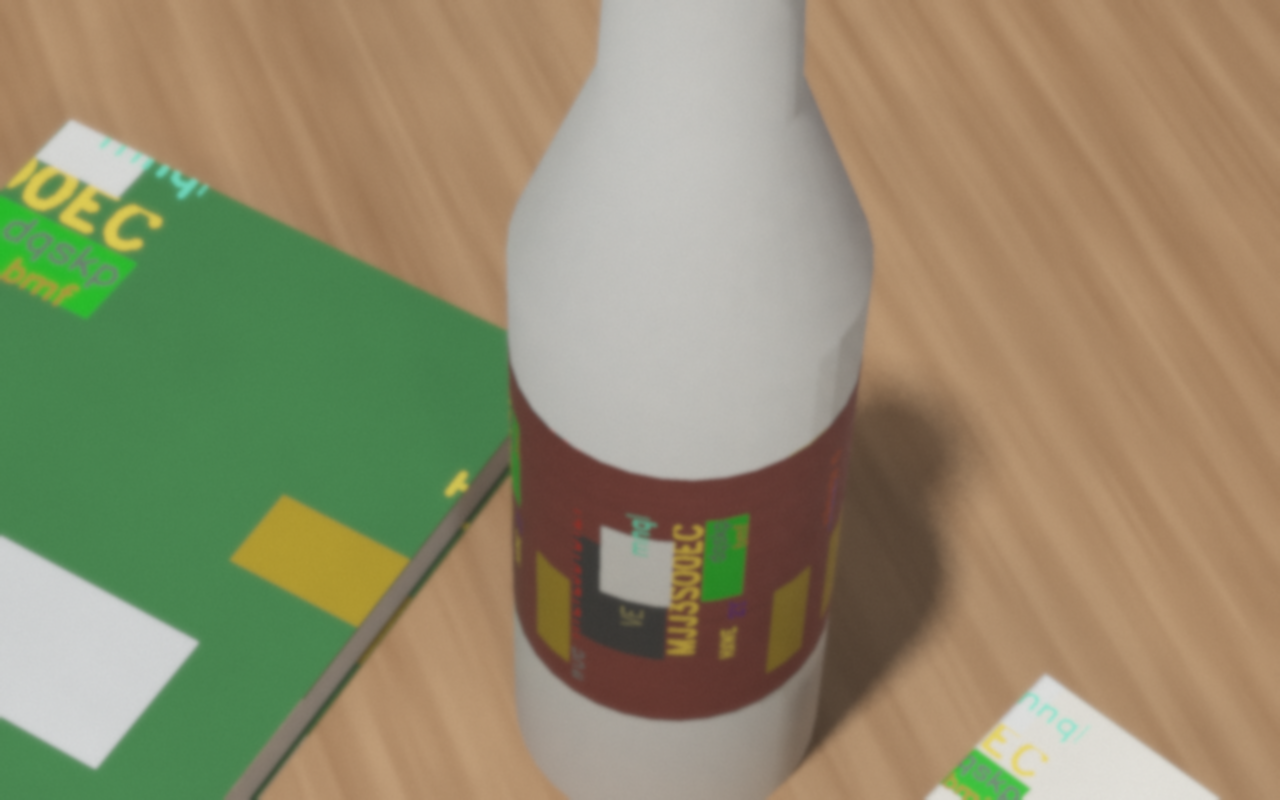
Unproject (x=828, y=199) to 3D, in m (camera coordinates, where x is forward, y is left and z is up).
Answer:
(0.469, -0.029, 0.031)

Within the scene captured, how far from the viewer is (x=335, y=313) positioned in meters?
0.639

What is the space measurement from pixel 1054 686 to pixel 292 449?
17.4 cm

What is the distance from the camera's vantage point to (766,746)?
569 mm

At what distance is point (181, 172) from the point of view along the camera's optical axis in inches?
26.86

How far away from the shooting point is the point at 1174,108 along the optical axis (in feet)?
2.301

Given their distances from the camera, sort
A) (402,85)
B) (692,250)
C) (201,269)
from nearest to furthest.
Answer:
(692,250) < (201,269) < (402,85)

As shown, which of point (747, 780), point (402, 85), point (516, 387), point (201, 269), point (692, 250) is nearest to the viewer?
point (692, 250)

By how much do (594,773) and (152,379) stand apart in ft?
0.433

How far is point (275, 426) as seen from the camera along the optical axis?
24.44 inches

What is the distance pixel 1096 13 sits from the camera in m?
0.720

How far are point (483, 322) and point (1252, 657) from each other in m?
0.174

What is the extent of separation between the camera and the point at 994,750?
0.520m

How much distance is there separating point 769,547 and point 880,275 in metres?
0.167

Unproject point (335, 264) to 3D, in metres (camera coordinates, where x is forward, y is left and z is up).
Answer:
(0.648, 0.065, 0.029)

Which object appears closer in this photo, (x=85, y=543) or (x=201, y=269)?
(x=85, y=543)

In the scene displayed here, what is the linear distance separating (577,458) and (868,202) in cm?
20.3

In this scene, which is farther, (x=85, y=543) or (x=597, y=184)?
(x=85, y=543)

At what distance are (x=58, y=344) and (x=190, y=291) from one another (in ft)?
0.099

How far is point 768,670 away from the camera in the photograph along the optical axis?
546mm

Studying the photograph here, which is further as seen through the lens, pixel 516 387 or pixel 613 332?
pixel 516 387

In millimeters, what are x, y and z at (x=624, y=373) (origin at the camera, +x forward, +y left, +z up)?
(473, 2, 4)

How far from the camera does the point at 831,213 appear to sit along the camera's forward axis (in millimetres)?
470
